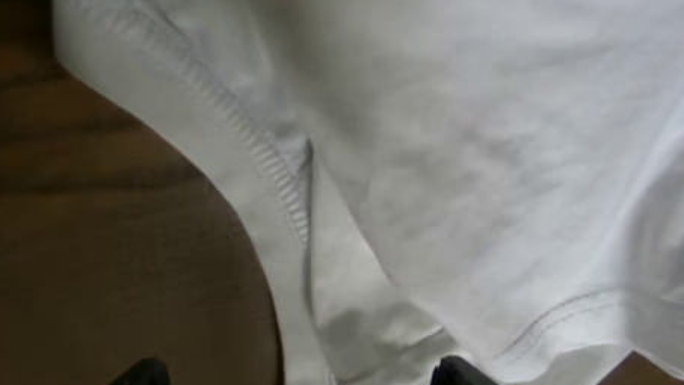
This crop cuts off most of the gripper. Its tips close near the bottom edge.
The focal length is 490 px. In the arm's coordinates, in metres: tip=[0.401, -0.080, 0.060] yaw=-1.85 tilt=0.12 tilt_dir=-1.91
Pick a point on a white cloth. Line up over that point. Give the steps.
White cloth: pixel (471, 110)
Where the gripper would land: (272, 218)
Offset right in the image ≈ 0.051 m
Offset up in the image ≈ 0.040 m
Image right, in the arm's axes = (cos(yaw), sin(yaw)) = (cos(-1.85), sin(-1.85)) = (-0.276, -0.961)
Image up, in the arm's axes = (-sin(yaw), cos(yaw)) = (0.961, -0.276)
Move = offset right × image right + offset up × image up = 0.051 × (-0.276, -0.961) + 0.040 × (0.961, -0.276) = (0.024, -0.060) m
Target = tip + move = (0.401, -0.080) + (0.024, -0.060) = (0.425, -0.140) m
Distance to move = √(0.024² + (-0.060)²) = 0.065 m
Lined up before moving (within 0.02 m)? 0.065 ≥ 0.02, so no
